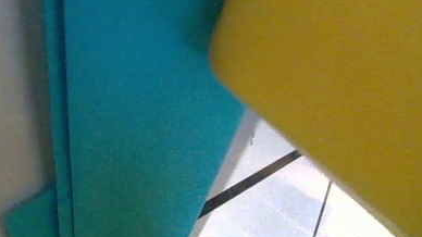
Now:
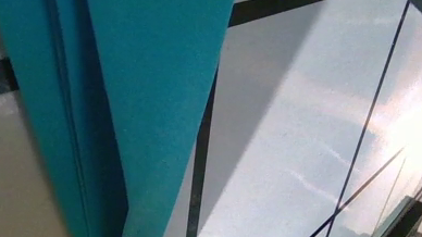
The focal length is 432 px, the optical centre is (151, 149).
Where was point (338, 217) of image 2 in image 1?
out of view
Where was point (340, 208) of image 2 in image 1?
out of view
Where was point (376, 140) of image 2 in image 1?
out of view
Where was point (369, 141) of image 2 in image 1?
out of view
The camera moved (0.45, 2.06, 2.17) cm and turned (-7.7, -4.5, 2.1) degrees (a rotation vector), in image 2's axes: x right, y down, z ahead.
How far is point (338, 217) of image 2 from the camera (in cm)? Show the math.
Same point in image 1: out of view, so can't triangulate
Estimated depth: about 19.3 cm
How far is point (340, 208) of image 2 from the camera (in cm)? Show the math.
Same point in image 1: out of view, so can't triangulate
Estimated depth: about 18.7 cm
